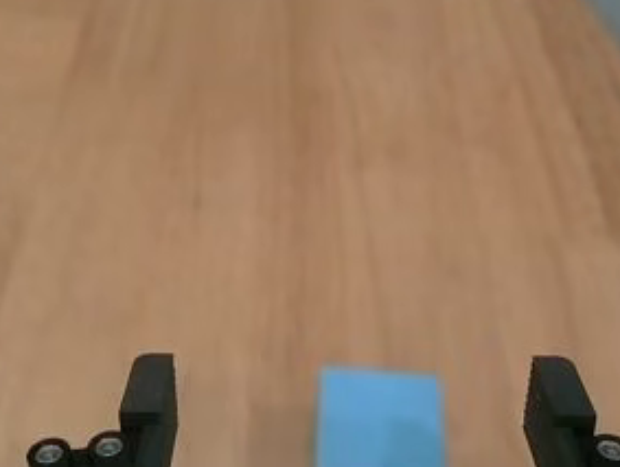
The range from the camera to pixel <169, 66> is 0.34 m.
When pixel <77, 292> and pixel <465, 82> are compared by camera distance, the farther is pixel <465, 82>.
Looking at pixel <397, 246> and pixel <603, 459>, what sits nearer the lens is pixel <603, 459>.
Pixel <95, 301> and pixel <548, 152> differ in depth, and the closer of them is pixel <95, 301>.
